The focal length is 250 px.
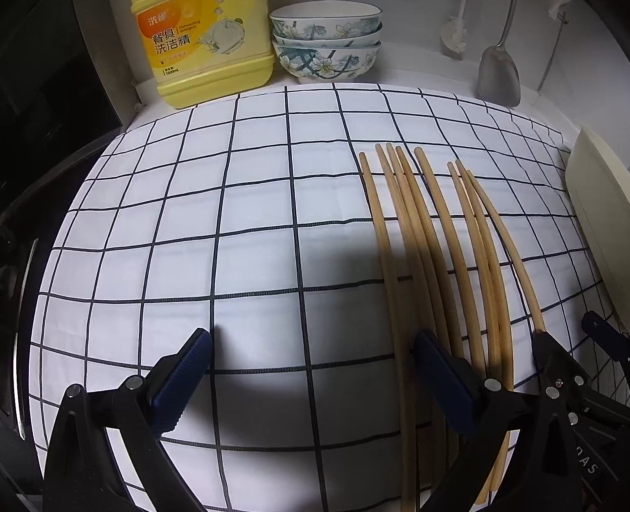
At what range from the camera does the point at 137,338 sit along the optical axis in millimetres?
109

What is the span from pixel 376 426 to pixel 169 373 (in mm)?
90

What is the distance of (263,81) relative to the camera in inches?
9.15

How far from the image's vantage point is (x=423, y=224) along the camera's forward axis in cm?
14.2

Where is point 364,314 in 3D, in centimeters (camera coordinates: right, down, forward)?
(2.4, 2.9, 11.8)

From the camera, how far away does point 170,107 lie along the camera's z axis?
0.771ft

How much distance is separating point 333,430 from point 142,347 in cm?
10.9

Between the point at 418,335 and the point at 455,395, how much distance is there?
0.128 feet

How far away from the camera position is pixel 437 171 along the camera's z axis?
0.167 metres

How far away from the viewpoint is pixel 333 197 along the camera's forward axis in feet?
0.501

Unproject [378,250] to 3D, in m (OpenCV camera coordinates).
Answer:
(0.035, -0.003, 0.134)

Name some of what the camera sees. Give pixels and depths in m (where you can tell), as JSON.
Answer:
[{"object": "dark appliance", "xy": [37, 152]}, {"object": "yellow detergent bottle", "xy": [206, 42]}, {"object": "white checked cloth", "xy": [231, 232], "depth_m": 0.141}]

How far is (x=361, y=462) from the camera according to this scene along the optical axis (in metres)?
0.083

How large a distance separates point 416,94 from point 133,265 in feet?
0.962

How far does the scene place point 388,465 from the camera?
8.1 cm

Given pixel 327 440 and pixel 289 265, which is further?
pixel 289 265

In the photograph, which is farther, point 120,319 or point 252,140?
point 252,140
